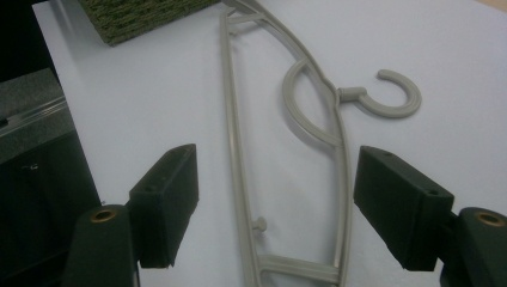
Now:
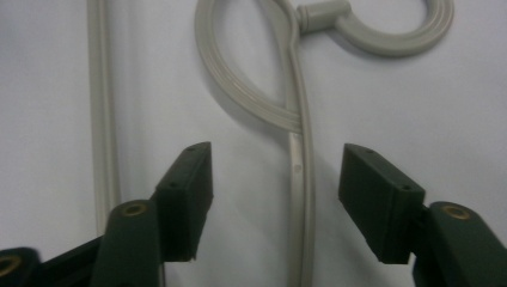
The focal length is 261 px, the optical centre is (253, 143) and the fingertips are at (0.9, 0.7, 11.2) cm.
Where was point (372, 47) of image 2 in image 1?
[379, 112]
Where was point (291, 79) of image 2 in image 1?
[335, 122]
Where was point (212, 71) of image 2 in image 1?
[291, 110]
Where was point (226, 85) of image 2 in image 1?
[299, 118]
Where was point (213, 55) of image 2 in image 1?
[292, 103]
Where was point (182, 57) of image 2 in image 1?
[271, 107]
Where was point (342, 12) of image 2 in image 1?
[362, 93]
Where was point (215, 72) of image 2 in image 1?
[293, 111]
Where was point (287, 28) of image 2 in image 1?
[333, 98]
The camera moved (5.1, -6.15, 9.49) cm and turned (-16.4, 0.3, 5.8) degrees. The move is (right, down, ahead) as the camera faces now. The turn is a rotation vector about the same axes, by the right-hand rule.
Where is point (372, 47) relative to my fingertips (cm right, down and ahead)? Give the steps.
Same point in image 1: (379, 112)
Lens distortion: small
Without the rotation = (379, 112) rotated by (16.4, -0.3, -5.8) degrees = (380, 17)
Shift in y = 17 - 47 = -30 px
Pixels from centre = 17 - 143 = -126 px
Depth = (focal length × move down - pixels from centre × move ahead) / shift = (261 × (-6.15) - (-126) × 9.49) / (-30) = (-1605.15 - (-1195.74)) / (-30) = -409.41 / (-30) = 13.6 cm
Right of the camera = (x - centre x) × depth / focal length = (372 - 253) × 13.6 / 261 = 6.2 cm
Down from the camera = (y - centre y) × depth / focal length = (47 - 143) × 13.6 / 261 = -5.0 cm
Offset = (right, down, depth) - fingertips = (6.2, -5.0, 13.6) - (0.9, 0.7, 11.2) = (5.3, -5.7, 2.4) cm
Would closing now pinch that exact spot? no
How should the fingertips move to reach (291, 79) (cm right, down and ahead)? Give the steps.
Same point in image 1: (335, 122)
Lens distortion: small
Without the rotation = (335, 122) rotated by (16.4, -0.3, -5.8) degrees = (333, 34)
Shift in y = 34 - 79 = -45 px
Pixels from centre = 34 - 143 = -109 px
Depth = (focal length × move down - pixels from centre × move ahead) / shift = (261 × (-6.15) - (-109) × 9.49) / (-45) = (-1605.15 - (-1034.41)) / (-45) = -570.74 / (-45) = 12.7 cm
Right of the camera = (x - centre x) × depth / focal length = (291 - 253) × 12.7 / 261 = 1.8 cm
Down from the camera = (y - centre y) × depth / focal length = (79 - 143) × 12.7 / 261 = -3.1 cm
Offset = (right, down, depth) - fingertips = (1.8, -3.1, 12.7) - (0.9, 0.7, 11.2) = (0.9, -3.8, 1.5) cm
Would closing now pinch that exact spot? no
